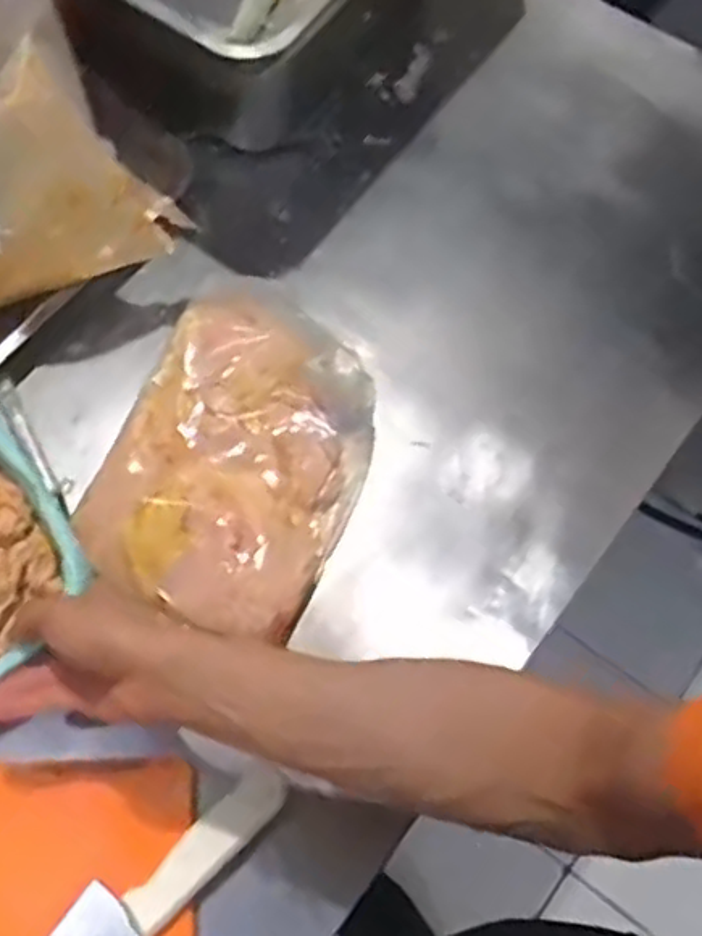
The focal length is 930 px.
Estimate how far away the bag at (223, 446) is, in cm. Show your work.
Edge pixels: (317, 325), (162, 609)
Physical size: about 24.5 cm
Size in the image = sqrt((317 - 162)^2 + (609 - 325)^2) = 324 px
Depth = focal length * physical size / size in the image = 930 * 24.5 / 324 = 70.3 cm
